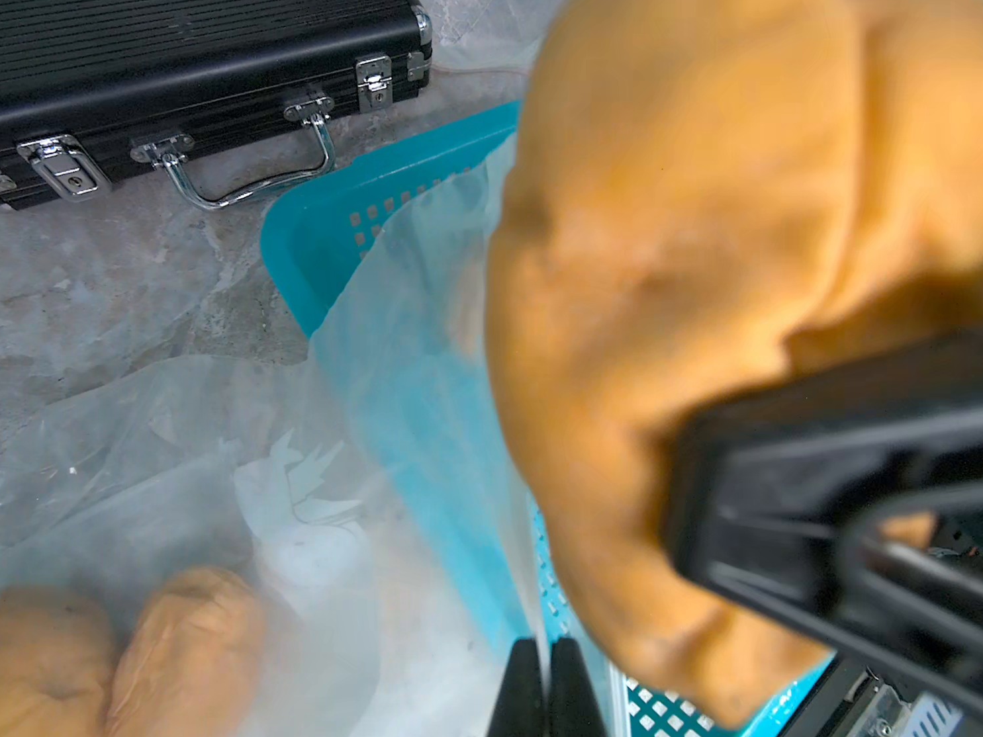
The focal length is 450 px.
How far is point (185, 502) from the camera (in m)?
0.27
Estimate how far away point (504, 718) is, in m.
0.07
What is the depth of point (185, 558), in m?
0.26
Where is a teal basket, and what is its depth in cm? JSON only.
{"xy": [325, 220], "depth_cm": 24.1}
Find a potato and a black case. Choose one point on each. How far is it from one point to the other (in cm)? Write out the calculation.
Potato: pixel (188, 672), depth ≈ 23.8 cm
Black case: pixel (91, 77), depth ≈ 25.2 cm
Difference in the image plane ≈ 31.5 cm
Depth difference = 25.2 - 23.8 = 1.4 cm
Total distance = √(difference in the image plane² + depth difference²) = √(31.5² + 1.4²) = 31.5 cm
